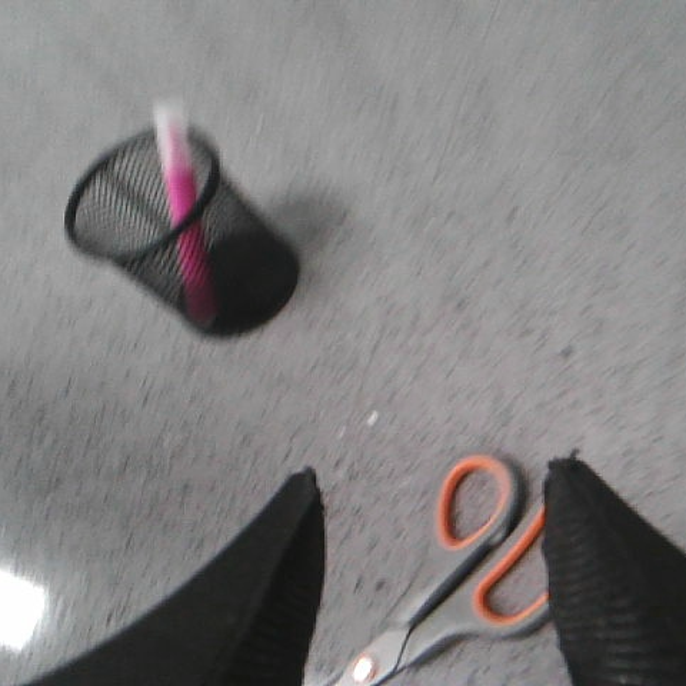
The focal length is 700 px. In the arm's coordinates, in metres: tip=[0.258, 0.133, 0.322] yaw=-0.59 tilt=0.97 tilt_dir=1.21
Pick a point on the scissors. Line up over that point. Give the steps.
Scissors: at (443, 608)
Going straight down, the gripper lands at: (606, 665)
Offset right in the picture ≈ -0.063 m
Offset up in the picture ≈ 0.024 m
Picture right, in the arm's axes = (cos(yaw), sin(yaw)) = (cos(-0.59), sin(-0.59)) = (0.831, -0.556)
Picture up, in the arm's axes = (-sin(yaw), cos(yaw)) = (0.556, 0.831)
Move = offset right * picture right + offset up * picture up = -0.063 * (0.831, -0.556) + 0.024 * (0.556, 0.831) = (-0.039, 0.055) m
Goal = tip + move = (0.258, 0.133) + (-0.039, 0.055) = (0.219, 0.188) m
Distance to move = sqrt((-0.039)^2 + 0.055^2) = 0.067 m
Lined up to begin with (within 0.02 m)? 0.067 >= 0.02, so no
